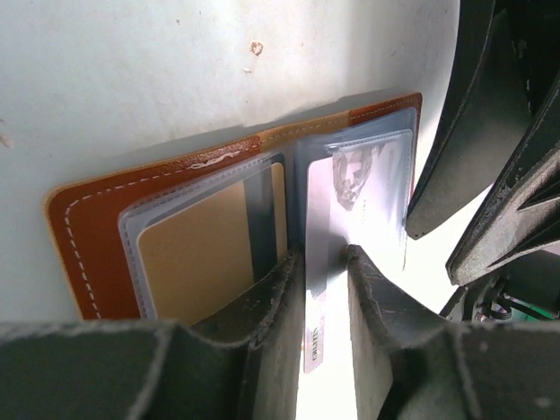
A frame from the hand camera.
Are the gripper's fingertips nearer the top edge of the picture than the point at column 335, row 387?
Yes.

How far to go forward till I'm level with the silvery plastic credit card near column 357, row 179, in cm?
2.6 centimetres.

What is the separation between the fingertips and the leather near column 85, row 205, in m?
0.085 metres.

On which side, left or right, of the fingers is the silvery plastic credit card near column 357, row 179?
Right.

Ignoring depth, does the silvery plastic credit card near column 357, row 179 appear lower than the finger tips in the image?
No.

